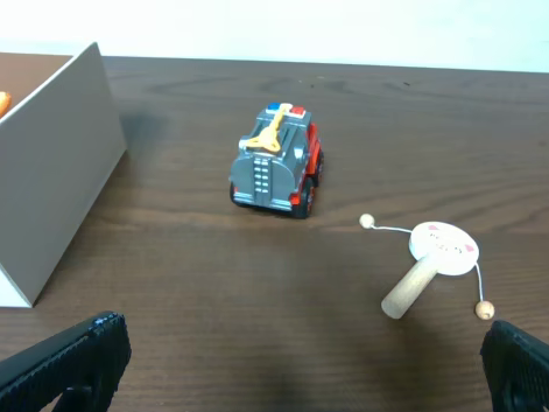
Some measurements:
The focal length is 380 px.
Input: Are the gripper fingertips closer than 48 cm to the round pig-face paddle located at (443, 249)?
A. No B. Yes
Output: B
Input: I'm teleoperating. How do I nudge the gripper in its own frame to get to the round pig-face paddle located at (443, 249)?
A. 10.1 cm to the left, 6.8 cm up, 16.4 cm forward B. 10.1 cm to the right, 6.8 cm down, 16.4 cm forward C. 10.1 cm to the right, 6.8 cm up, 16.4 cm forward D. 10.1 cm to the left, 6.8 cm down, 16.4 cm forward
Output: B
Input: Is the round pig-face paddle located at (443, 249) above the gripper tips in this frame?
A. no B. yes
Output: B
